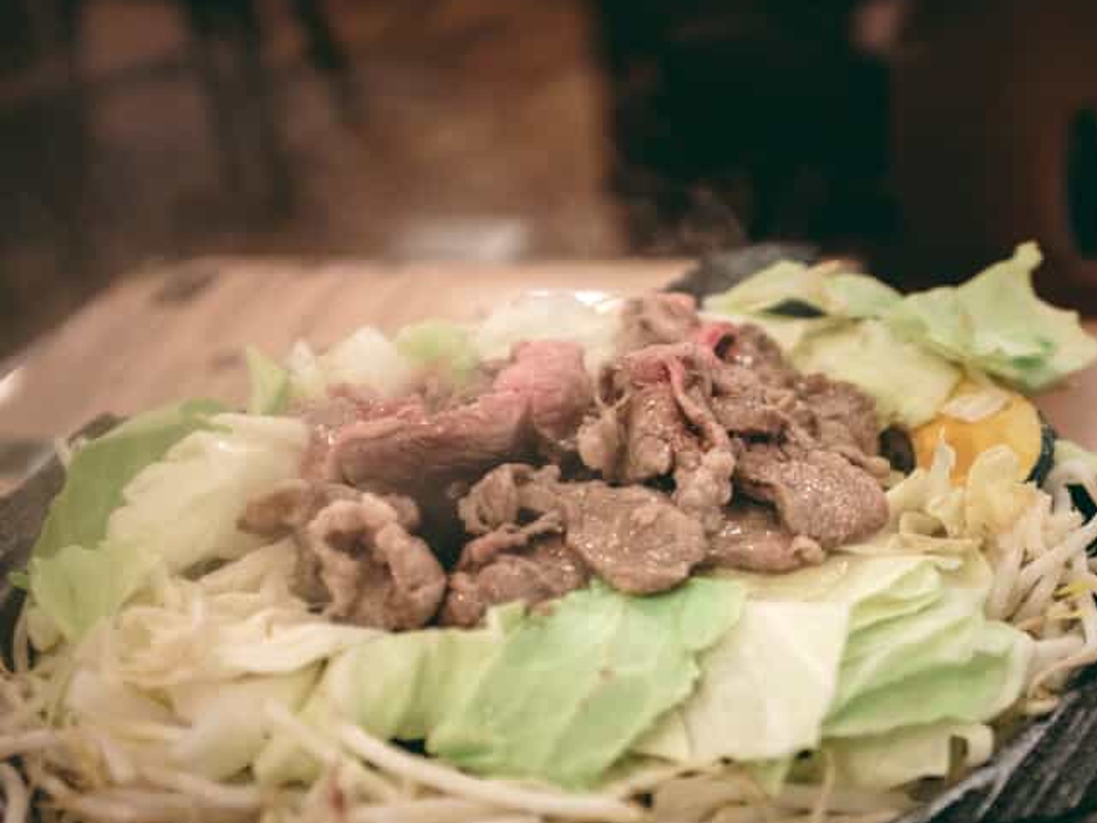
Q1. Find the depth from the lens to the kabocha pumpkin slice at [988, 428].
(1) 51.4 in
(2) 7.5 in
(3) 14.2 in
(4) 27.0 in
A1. 4

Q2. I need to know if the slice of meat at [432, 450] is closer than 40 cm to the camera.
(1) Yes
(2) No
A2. 2

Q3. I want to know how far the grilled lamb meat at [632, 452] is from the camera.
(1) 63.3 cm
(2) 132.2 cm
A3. 1

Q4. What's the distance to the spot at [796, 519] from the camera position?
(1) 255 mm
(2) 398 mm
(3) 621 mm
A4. 3

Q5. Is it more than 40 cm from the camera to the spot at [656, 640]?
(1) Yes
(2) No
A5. 1

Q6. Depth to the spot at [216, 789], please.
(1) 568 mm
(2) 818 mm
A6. 1

